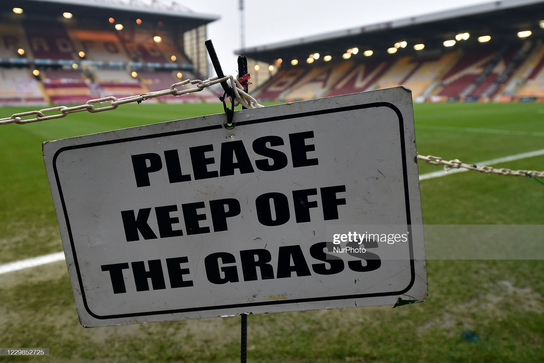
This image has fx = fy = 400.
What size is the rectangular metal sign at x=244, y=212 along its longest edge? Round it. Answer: 19 inches.
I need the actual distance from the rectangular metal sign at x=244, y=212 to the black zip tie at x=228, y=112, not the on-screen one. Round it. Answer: 5 inches.
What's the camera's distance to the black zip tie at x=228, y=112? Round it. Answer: 19 inches.
